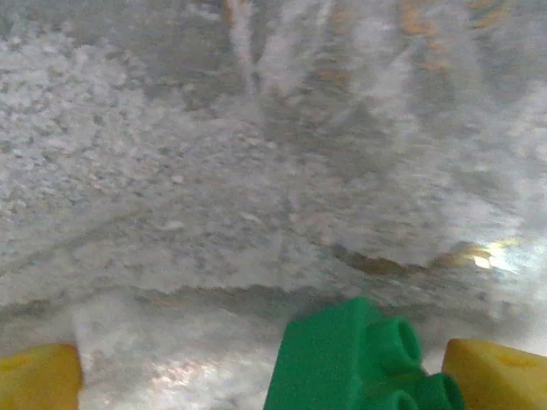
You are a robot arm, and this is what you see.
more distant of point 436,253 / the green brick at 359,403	Point 436,253
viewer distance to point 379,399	6.5 centimeters
